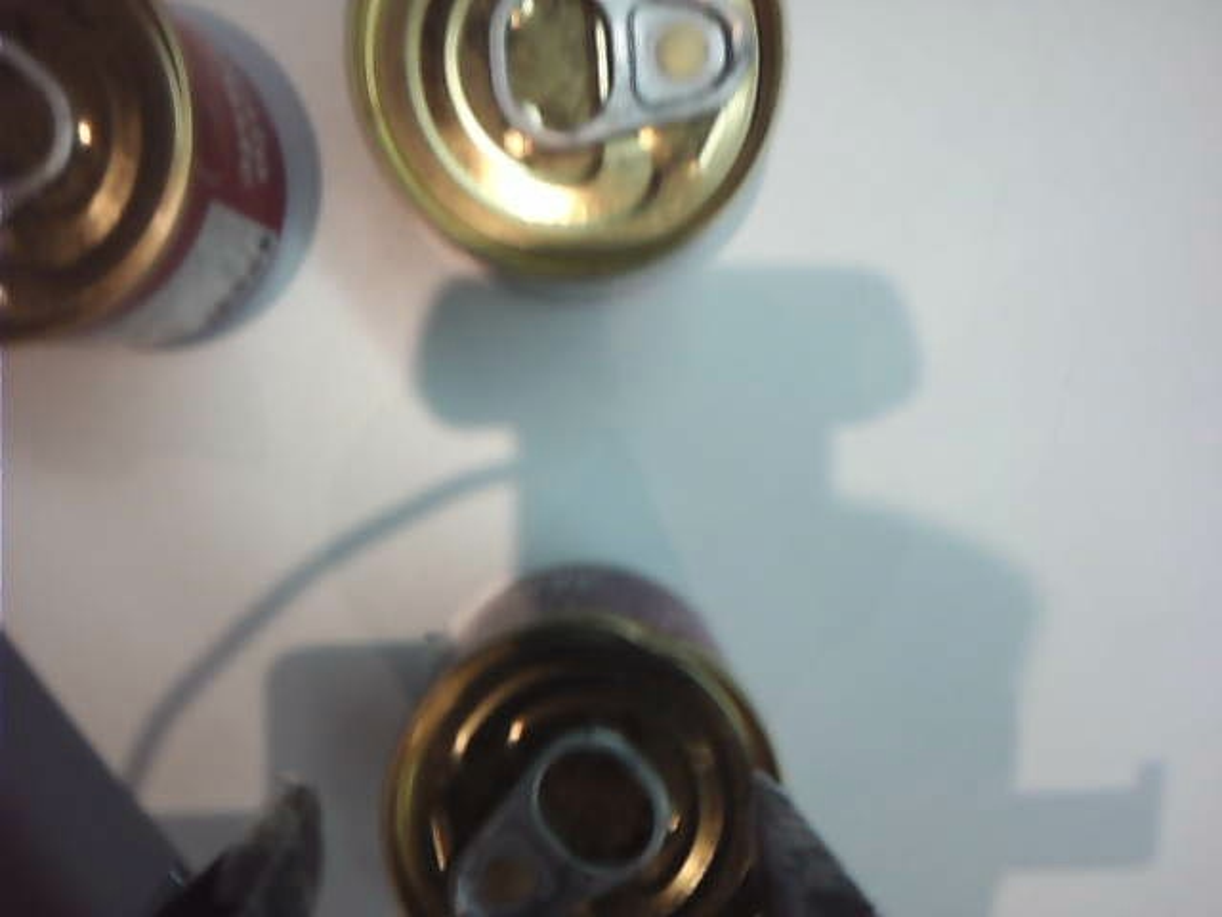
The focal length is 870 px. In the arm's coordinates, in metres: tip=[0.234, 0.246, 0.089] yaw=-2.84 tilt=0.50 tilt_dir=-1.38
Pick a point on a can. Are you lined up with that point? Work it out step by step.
Can: pixel (569, 138)
Spot straight below the gripper: (548, 723)
Offset right in the image ≈ 0.002 m
Offset up in the image ≈ 0.076 m
Image right, in the arm's axes = (cos(yaw), sin(yaw)) = (cos(-2.84), sin(-2.84)) = (-0.955, -0.297)
Image up, in the arm's axes = (-sin(yaw), cos(yaw)) = (0.297, -0.955)
Move = offset right × image right + offset up × image up = 0.002 × (-0.955, -0.297) + 0.076 × (0.297, -0.955) = (0.021, -0.073) m
New position = tip + move = (0.234, 0.246) + (0.021, -0.073) = (0.255, 0.173) m
Distance to move = √(0.021² + (-0.073)²) = 0.076 m
Lined up (within 0.02 m)? 0.076 ≥ 0.02, so no
